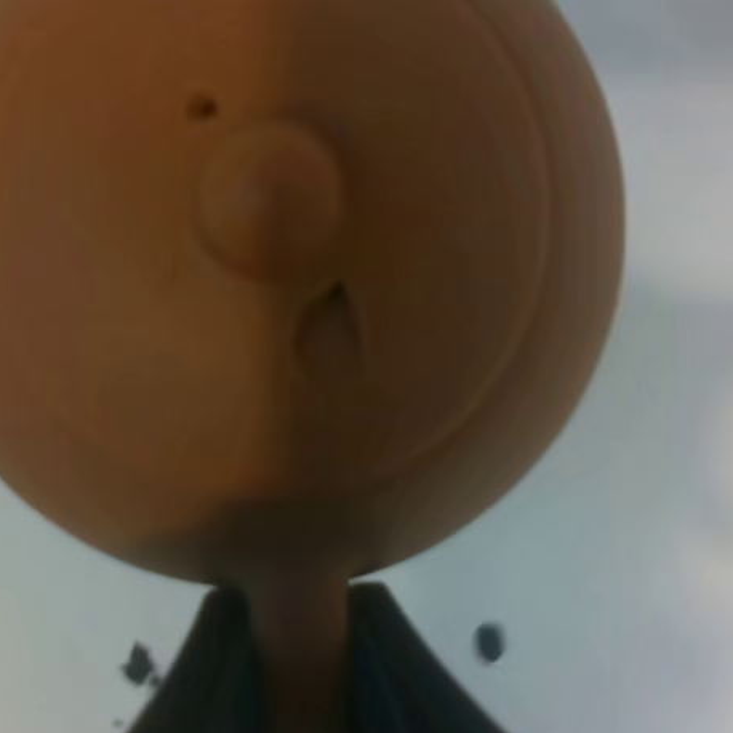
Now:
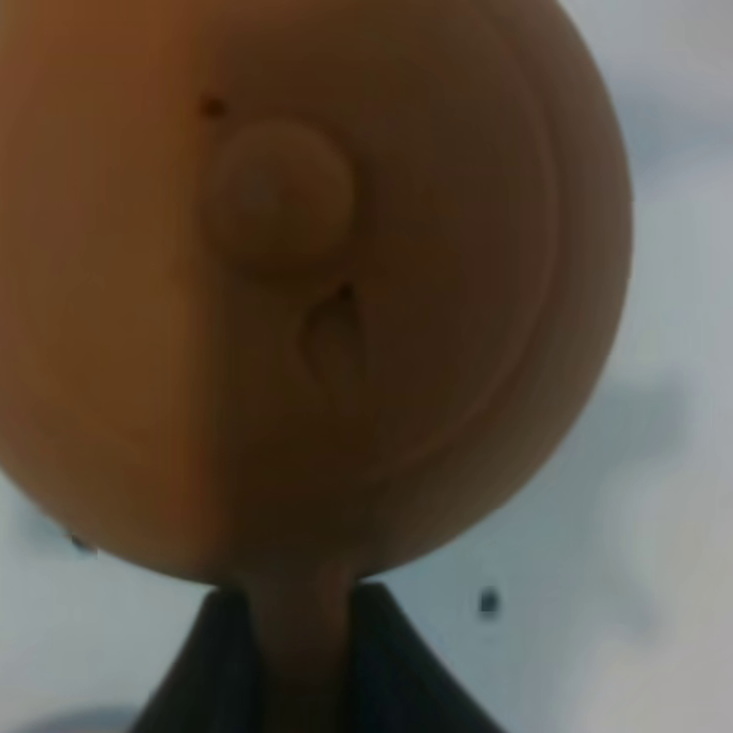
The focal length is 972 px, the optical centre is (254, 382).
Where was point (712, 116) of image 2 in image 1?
out of view
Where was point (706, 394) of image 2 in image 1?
out of view
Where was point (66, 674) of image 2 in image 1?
out of view
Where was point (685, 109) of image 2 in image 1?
out of view
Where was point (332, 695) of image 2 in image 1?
on the gripper
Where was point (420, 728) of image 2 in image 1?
on the gripper
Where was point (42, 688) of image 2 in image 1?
out of view
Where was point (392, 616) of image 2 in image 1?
on the gripper
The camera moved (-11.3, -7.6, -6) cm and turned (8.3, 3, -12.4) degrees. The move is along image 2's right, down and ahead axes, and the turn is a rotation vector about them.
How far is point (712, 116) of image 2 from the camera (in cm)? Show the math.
Match in image 1: out of view, so can't triangulate
Depth by eye ≈ 33.2 cm
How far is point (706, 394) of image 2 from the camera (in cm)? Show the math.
Match in image 1: out of view, so can't triangulate
Depth by eye ≈ 32.9 cm
